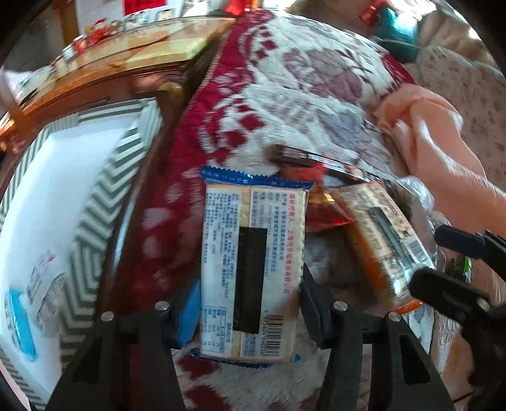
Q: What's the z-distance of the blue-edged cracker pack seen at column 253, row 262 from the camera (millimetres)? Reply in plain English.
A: From where the picture was taken, the blue-edged cracker pack seen at column 253, row 262 is about 97 mm away.
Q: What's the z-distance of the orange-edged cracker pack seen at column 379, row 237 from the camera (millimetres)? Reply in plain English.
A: From where the picture was taken, the orange-edged cracker pack seen at column 379, row 237 is about 116 mm away.
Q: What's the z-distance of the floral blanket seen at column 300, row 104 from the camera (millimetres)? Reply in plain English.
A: From where the picture was taken, the floral blanket seen at column 300, row 104 is about 234 mm away.
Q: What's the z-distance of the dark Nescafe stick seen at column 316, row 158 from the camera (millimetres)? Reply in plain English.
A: From where the picture was taken, the dark Nescafe stick seen at column 316, row 158 is about 177 mm away.
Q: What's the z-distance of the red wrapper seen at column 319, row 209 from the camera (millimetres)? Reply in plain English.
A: From where the picture was taken, the red wrapper seen at column 319, row 209 is about 126 mm away.
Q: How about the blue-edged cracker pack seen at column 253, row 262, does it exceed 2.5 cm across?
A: yes
